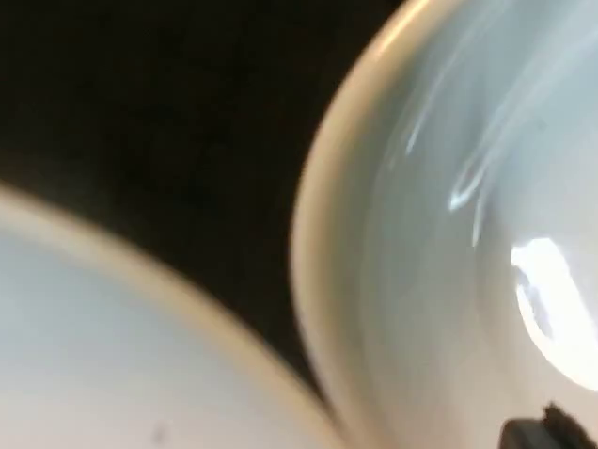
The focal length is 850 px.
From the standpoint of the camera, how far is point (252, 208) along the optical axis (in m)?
0.142

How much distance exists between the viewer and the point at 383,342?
14.1 cm

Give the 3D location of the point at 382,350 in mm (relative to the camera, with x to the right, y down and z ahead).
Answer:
(14, 21, 141)

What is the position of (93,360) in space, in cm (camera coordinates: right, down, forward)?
(-3.6, 2.4, 14.8)

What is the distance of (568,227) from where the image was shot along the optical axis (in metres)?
0.145

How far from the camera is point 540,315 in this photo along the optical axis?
0.493 feet

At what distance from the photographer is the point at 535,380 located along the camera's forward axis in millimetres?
153

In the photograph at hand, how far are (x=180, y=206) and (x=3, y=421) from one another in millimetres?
52

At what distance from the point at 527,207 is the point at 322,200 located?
1.58 inches

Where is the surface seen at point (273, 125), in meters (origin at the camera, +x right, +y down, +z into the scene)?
(-0.004, -0.016, 0.138)

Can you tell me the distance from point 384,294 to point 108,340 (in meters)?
0.048

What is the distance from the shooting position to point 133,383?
0.490 feet

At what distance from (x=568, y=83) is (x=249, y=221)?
0.182 ft

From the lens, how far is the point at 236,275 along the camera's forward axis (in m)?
0.146

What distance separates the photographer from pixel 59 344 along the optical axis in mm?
146

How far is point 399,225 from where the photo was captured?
0.139 m

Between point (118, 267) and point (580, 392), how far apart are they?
86mm
